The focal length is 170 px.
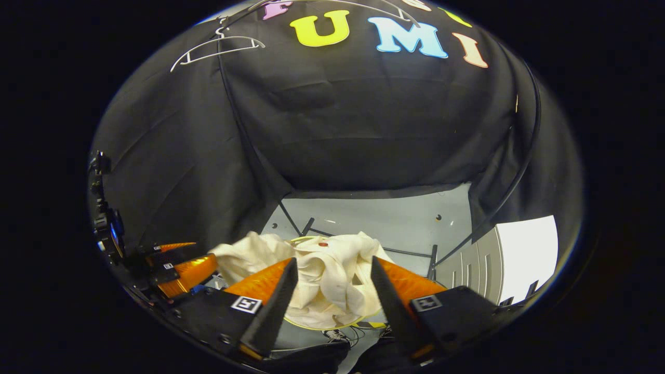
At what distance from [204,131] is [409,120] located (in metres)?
1.24

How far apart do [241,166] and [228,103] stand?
21.79 inches

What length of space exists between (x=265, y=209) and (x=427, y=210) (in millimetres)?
1365

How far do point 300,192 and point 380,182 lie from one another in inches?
26.90

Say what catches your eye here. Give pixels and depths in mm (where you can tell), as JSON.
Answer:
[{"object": "pale grey smooth floor", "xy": [395, 223], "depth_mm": 1114}, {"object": "laundry hamper", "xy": [311, 325]}]

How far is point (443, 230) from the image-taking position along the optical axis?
3.175 feet

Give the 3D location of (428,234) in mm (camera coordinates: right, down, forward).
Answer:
(662, 340, 992)

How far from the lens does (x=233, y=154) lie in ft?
3.31

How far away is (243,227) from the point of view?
1.24 m

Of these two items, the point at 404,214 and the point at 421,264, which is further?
the point at 404,214

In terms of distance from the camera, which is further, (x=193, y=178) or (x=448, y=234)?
(x=448, y=234)

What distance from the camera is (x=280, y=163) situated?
3.821ft

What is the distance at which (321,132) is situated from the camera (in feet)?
3.04

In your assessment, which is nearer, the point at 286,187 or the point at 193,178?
the point at 193,178

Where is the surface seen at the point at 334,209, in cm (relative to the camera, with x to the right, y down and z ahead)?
(0.5, 16.1, 130.1)

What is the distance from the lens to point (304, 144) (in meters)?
1.01

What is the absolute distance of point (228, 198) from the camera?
3.513ft

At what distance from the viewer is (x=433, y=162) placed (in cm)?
97.5
